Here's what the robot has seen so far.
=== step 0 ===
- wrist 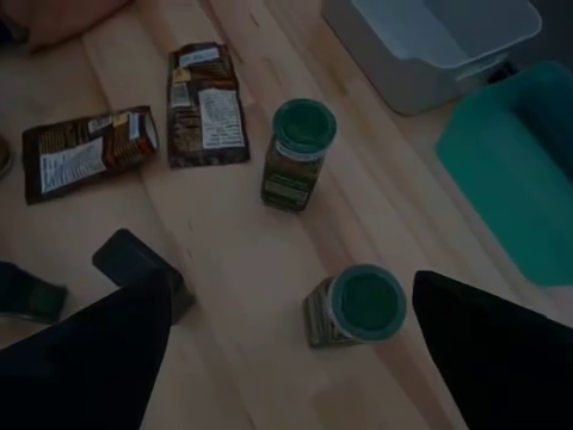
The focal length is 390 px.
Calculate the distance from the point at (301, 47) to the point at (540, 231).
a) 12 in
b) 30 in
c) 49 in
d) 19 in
a)

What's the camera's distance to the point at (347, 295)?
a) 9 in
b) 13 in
a)

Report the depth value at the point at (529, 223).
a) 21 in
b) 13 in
b)

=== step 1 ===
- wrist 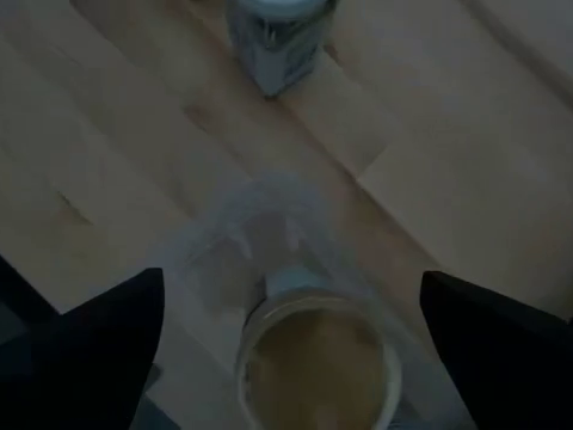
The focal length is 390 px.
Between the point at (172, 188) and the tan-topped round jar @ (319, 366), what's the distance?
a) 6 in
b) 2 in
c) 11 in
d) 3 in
a)

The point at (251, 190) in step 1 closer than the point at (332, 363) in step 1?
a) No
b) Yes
a)

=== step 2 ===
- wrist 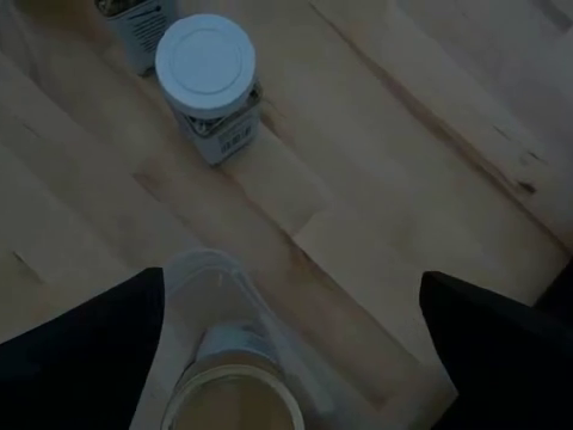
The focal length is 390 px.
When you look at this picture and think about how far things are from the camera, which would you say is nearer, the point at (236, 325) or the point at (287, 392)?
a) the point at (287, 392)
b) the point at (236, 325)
a)

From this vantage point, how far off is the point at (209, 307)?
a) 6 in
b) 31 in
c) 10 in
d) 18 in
c)

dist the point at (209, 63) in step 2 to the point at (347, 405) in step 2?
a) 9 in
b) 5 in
a)

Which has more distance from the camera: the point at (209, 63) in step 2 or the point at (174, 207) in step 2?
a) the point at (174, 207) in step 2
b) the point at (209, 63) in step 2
a)

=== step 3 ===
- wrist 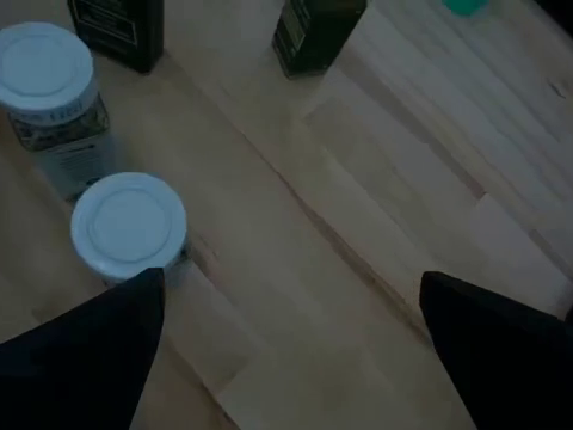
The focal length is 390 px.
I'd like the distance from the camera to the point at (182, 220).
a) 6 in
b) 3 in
a)

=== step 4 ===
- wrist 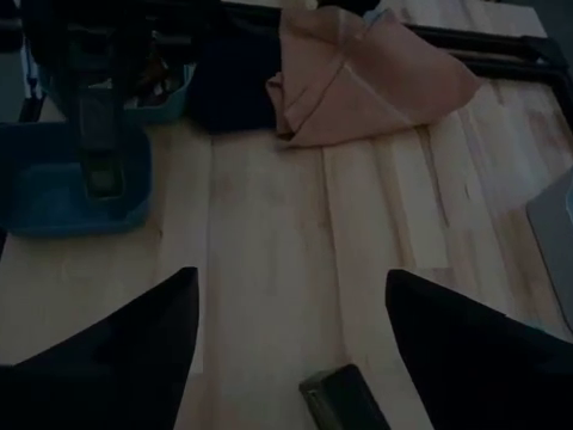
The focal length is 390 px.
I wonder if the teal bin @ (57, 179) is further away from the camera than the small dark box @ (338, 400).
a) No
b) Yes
b)

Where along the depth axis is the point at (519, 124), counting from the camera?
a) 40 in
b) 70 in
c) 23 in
c)

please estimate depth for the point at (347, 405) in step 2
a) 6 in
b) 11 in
b)

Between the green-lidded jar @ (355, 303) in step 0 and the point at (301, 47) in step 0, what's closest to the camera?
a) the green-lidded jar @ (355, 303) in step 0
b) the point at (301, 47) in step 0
a)

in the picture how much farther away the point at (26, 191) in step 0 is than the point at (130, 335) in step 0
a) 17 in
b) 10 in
b)

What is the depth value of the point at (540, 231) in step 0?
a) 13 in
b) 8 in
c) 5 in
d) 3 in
a)

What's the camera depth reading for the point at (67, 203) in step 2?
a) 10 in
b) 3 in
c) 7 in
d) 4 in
a)

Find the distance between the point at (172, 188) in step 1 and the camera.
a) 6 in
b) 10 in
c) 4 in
b)

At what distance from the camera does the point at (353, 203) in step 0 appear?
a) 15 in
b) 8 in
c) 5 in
a)

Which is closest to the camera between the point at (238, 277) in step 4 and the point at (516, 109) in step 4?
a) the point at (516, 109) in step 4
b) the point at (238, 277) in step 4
b)

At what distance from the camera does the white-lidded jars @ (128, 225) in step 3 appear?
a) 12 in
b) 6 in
b)

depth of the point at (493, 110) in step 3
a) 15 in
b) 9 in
a)

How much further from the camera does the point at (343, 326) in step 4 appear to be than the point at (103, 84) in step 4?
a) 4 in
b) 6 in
a)

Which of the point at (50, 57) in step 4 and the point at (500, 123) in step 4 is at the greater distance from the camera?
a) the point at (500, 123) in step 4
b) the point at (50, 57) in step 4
a)

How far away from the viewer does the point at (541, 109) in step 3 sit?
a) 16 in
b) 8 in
a)

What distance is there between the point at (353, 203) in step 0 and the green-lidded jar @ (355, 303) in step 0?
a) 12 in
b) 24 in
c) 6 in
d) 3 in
c)

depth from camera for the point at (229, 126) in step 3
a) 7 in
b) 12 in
b)

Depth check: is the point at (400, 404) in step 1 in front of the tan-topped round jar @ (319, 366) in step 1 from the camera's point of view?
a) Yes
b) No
b)

